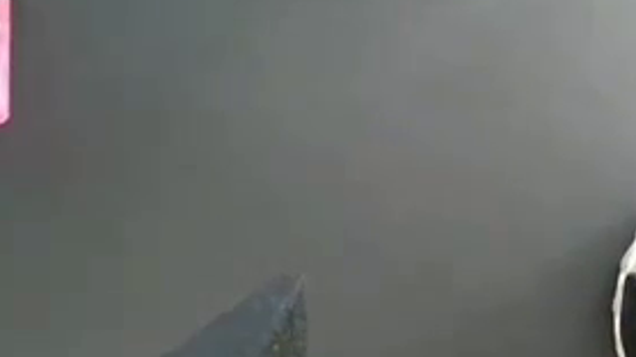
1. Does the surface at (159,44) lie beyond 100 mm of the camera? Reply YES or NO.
YES
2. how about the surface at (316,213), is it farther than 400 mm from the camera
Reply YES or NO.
NO
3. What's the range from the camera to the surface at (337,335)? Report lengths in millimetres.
About 268 mm
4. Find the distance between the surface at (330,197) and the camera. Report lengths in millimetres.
About 286 mm
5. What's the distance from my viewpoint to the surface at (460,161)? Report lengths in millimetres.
About 292 mm
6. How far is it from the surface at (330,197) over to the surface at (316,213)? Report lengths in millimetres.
About 8 mm
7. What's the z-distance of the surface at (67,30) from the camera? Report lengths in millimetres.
About 306 mm
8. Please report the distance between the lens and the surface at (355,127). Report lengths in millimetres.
About 296 mm
